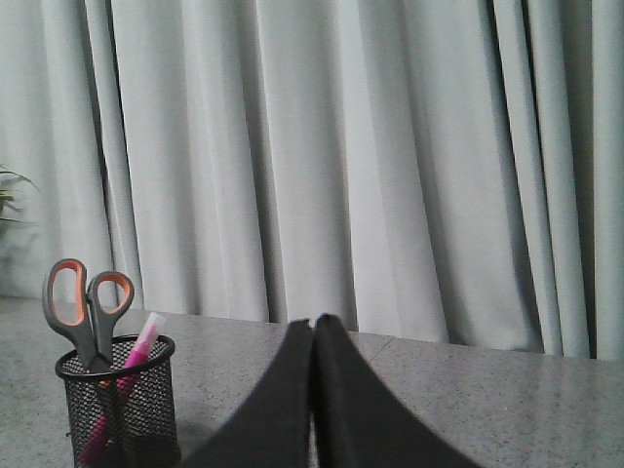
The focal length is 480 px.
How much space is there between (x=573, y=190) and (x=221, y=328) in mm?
527

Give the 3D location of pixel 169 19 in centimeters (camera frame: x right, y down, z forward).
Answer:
(-25.0, -34.8, 82.2)

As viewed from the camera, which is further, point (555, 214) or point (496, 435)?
point (555, 214)

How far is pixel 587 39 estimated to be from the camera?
1.860ft

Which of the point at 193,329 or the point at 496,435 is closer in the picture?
the point at 496,435

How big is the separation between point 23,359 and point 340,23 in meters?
0.630

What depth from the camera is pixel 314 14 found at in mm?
704

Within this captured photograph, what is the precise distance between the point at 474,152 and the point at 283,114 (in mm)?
279

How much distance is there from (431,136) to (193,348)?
0.443 metres

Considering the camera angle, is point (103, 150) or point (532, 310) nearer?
point (532, 310)

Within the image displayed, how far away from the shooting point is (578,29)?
1.872 ft

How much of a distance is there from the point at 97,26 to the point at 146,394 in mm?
710

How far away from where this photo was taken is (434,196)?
0.671 m

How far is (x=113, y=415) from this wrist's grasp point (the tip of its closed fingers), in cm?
30.5

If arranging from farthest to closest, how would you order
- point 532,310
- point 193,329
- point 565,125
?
point 193,329 > point 532,310 > point 565,125

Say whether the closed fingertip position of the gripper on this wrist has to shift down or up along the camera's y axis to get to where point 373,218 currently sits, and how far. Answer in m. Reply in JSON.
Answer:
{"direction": "up", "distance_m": 0.039}

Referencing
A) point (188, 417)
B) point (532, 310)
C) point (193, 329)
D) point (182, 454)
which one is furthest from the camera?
point (193, 329)

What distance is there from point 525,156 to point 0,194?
1006mm

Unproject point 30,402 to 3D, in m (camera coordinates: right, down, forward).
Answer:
(-0.308, 0.193, 0.520)

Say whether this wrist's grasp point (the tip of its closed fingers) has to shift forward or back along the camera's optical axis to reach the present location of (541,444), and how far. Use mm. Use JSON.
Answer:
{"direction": "forward", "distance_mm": 281}

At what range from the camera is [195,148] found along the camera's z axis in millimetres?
842

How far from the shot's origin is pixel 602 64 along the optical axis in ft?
1.823

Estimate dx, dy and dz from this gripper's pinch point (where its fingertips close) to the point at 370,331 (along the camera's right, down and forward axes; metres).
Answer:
(0.080, 0.126, 0.585)

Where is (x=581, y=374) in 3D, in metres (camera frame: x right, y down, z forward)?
(0.292, 0.166, 0.529)

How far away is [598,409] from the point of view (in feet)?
1.478

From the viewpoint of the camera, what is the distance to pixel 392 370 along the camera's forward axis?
558 mm

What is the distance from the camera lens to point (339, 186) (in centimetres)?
73.1
